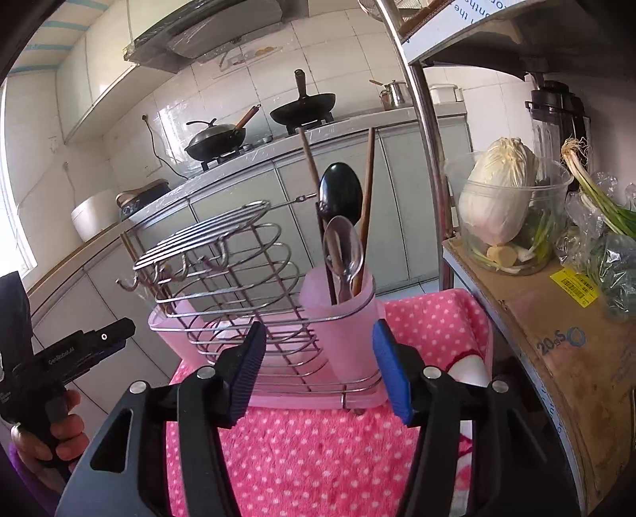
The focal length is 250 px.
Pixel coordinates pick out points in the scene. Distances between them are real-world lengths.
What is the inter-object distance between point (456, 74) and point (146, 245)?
1560mm

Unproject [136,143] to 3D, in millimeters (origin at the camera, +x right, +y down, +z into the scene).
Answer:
(-1287, -832, 1208)

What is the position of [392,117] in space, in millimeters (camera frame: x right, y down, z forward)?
(259, -514, 731)

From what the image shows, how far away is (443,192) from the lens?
411 millimetres

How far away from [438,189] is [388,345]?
1.345 feet

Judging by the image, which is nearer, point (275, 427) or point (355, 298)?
point (355, 298)

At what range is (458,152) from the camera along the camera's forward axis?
0.78m

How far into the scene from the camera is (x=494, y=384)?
0.202 ft

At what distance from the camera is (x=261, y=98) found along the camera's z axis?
3.790 ft

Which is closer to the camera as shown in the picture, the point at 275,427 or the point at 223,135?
the point at 275,427

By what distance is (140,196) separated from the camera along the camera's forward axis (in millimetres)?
907

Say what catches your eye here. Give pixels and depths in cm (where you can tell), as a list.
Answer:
- black spoon [340,191]: 18.4 cm
- cardboard box [557,358]
- wire dish rack [223,271]
- clear tub [505,207]
- pink polka-dot towel [318,457]: 20.8 cm
- clear spoon [344,251]

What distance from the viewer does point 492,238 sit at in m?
0.29

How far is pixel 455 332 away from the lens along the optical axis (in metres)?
0.28

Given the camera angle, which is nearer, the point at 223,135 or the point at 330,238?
the point at 330,238

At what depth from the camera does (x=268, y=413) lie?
0.28m

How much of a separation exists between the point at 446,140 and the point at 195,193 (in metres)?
1.01

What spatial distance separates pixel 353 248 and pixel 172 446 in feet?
1.25
